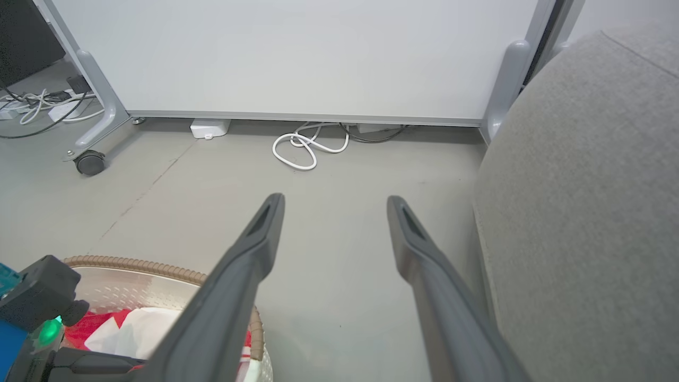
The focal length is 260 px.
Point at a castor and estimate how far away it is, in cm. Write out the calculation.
Position in the image: (90, 162)
Opposite edges: (85, 151), (96, 174)
Span in the image = sqrt((96 - 85)^2 + (174 - 151)^2) = 25 px
Physical span: about 6.0 cm
Depth = focal length * physical span / span in the image = 260 * 6.0 / 25 = 62.4 cm
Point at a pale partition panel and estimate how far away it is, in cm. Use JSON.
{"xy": [297, 53], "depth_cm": 53.2}
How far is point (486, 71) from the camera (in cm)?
49.9
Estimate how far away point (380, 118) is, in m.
0.609
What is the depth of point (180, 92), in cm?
64.0
